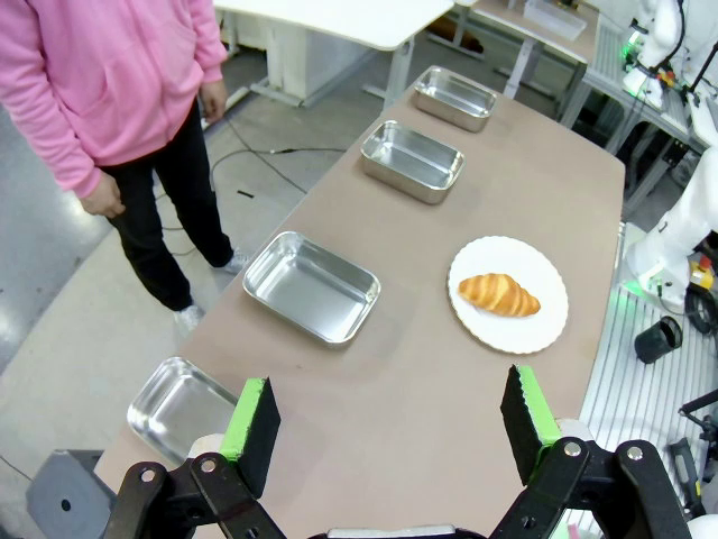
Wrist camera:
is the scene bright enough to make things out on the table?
yes, it's brightly lit and the things on the table are easy to make out.
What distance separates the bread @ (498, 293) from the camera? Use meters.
Approx. 0.623 m
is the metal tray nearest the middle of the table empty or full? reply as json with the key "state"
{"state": "empty"}
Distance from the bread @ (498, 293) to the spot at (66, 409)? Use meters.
Approx. 1.639 m
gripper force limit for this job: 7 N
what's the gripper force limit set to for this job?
7 N
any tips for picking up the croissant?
grip it gently around the middle so it doesn't get crushed or flake apart.
